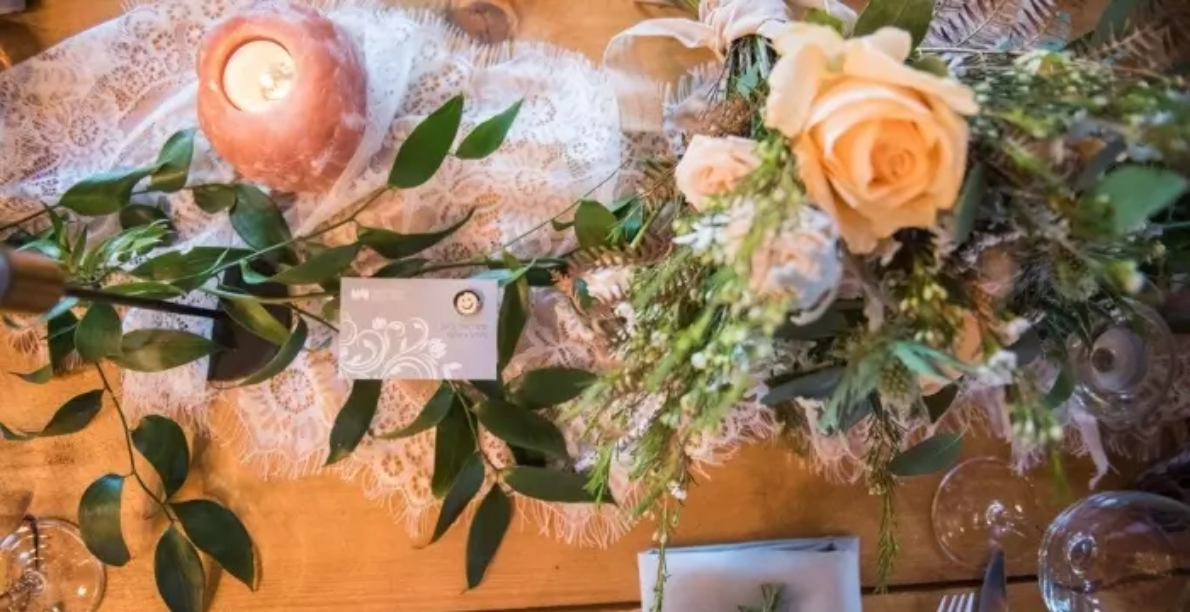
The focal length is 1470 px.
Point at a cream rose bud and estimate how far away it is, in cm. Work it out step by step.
Location: (869, 130)
Edge pixels: (791, 24), (935, 221)
Span in pixels = sqrt((935 - 791)^2 + (221 - 24)^2) = 244 px
Physical span: about 9.9 cm
Distance = focal length * physical span / span in pixels = 1470 * 9.9 / 244 = 59.6 cm
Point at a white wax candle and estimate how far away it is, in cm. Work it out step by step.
Location: (259, 75)
Edge pixels: (228, 99), (288, 51)
Span in pixels = sqrt((288 - 228)^2 + (99 - 51)^2) = 77 px
Physical span: about 4.1 cm
Distance = focal length * physical span / span in pixels = 1470 * 4.1 / 77 = 78.3 cm
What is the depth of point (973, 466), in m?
0.857
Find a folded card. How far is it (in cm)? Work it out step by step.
Location: (419, 328)
Edge pixels: (339, 328), (495, 330)
Span in pixels = sqrt((495 - 339)^2 + (330 - 328)^2) = 156 px
Physical span: about 8.2 cm
Distance = focal length * physical span / span in pixels = 1470 * 8.2 / 156 = 77.3 cm
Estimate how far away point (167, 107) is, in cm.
84.1
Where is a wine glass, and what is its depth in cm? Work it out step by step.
Location: (1124, 366)
Edge pixels: (1104, 425), (1144, 305)
Span in pixels = sqrt((1144 - 1104)^2 + (425 - 305)^2) = 126 px
Physical span: about 7.1 cm
Distance = focal length * physical span / span in pixels = 1470 * 7.1 / 126 = 82.8 cm
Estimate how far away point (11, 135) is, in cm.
84.5
